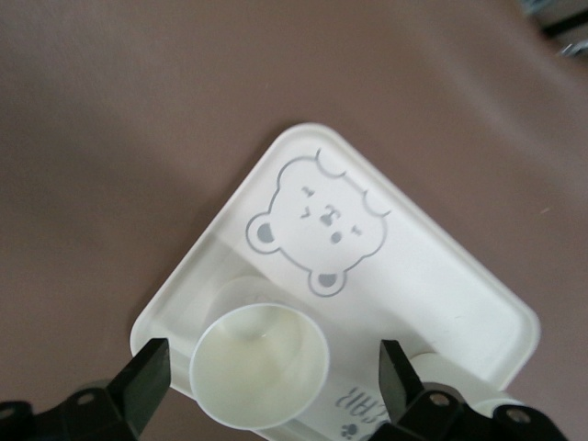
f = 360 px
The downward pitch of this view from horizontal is 76°.
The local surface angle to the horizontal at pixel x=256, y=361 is 79°.
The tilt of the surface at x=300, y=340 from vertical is 16°.
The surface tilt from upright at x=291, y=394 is 12°.
